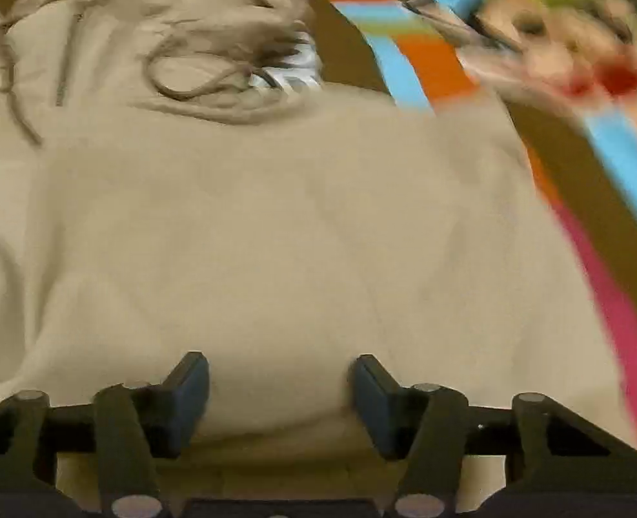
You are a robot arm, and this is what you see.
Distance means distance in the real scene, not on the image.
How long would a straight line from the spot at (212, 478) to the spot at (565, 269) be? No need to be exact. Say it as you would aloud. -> eighteen centimetres
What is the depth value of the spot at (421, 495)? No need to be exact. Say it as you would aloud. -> six centimetres
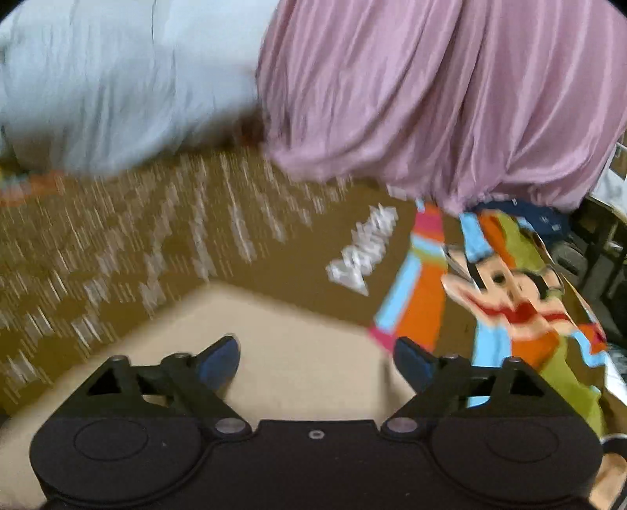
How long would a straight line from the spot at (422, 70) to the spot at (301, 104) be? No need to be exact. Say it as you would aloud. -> fifty-one centimetres
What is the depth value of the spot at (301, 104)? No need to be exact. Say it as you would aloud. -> one hundred seven centimetres
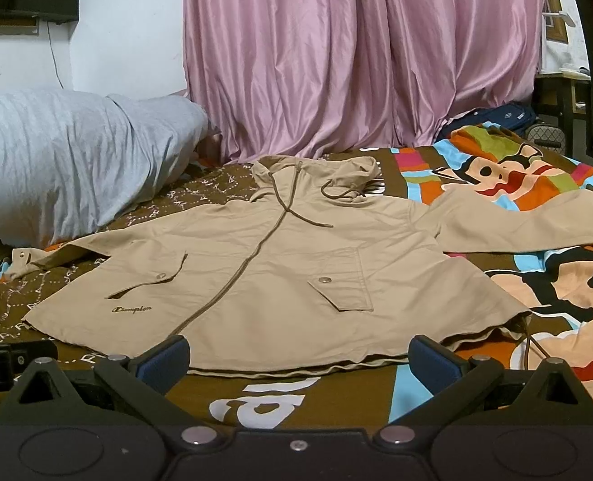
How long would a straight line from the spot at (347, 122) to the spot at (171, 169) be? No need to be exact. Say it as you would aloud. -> seventy-one centimetres
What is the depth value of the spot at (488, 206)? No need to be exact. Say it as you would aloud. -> fifty centimetres
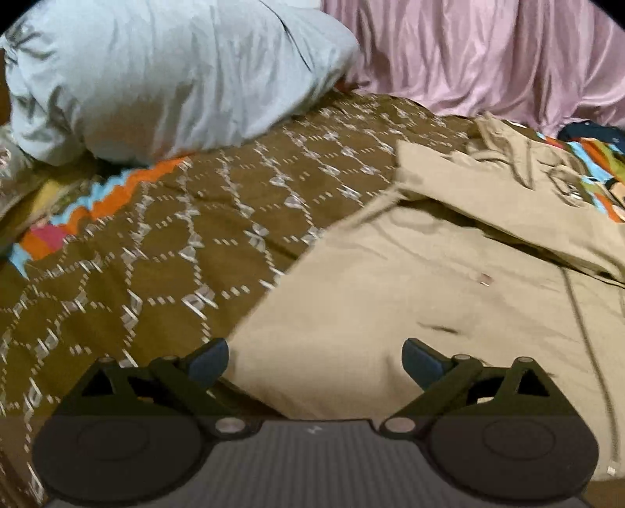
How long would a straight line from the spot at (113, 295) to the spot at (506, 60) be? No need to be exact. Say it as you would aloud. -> one hundred thirty-seven centimetres
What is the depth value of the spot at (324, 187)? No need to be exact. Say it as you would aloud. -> thirty-eight centimetres
